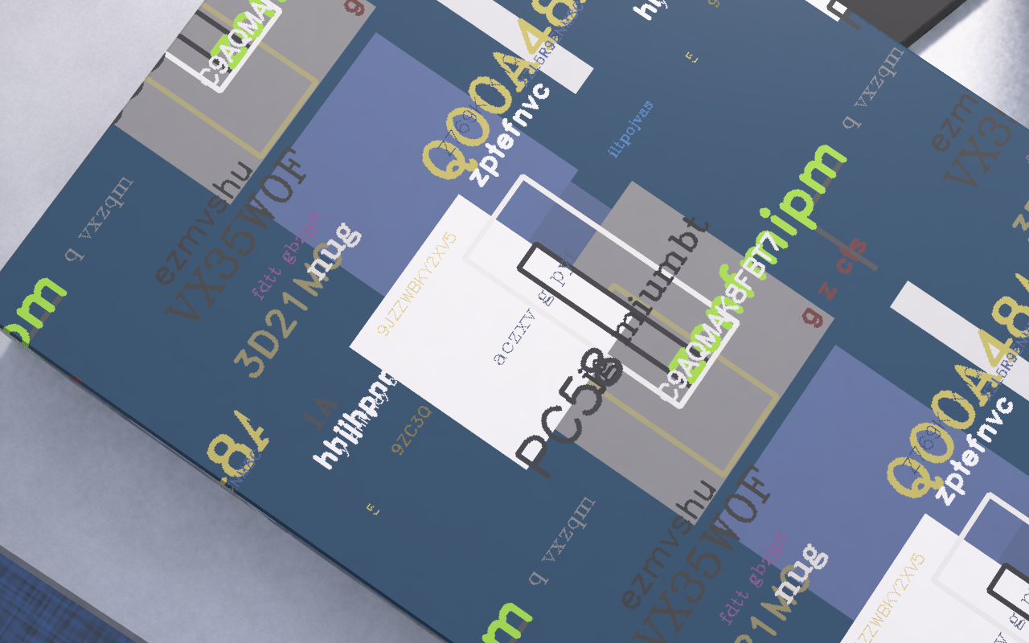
Prompt: How far does the surface at (481, 85) lie from the point of view of this shot?
(A) 37.0 cm
(B) 93.0 cm
(C) 23.4 cm
(D) 58.7 cm
Response: D

Prompt: I need to know if the surface at (516, 395) is closer than 90 cm to the camera.
(A) Yes
(B) No
Response: A

Prompt: I need the actual distance from the surface at (516, 395) to the surface at (554, 92), not the on-screen one.
(A) 4.1 cm
(B) 8.4 cm
(C) 17.2 cm
Response: B

Prompt: What distance separates the surface at (189, 365) from the camera?
(A) 32.2 cm
(B) 18.2 cm
(C) 101.3 cm
(D) 57.2 cm
Response: D

Prompt: If you stretched a string from the surface at (175, 205) straight to the surface at (448, 136), how long would it be?
(A) 11.3 cm
(B) 7.6 cm
Response: B

Prompt: the depth at the surface at (448, 136)?
(A) 113.0 cm
(B) 30.2 cm
(C) 218.5 cm
(D) 58.4 cm
Response: D

